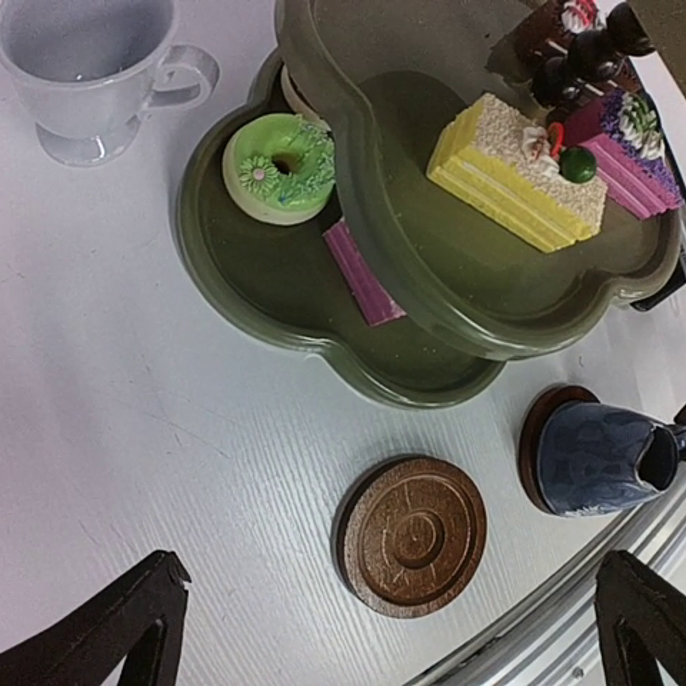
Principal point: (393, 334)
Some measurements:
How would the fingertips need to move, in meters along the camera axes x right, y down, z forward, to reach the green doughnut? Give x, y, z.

(-0.066, -0.156, 0.173)

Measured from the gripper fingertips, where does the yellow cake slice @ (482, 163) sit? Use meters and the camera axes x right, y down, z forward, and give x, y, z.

(0.031, -0.112, 0.067)

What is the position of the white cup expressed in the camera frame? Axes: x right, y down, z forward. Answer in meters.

(-0.169, -0.150, 0.203)

